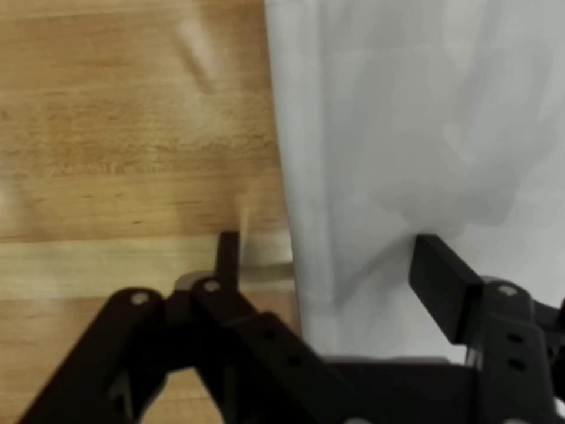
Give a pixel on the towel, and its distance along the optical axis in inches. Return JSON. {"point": [463, 118], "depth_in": 5.8}
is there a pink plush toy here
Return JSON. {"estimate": false}
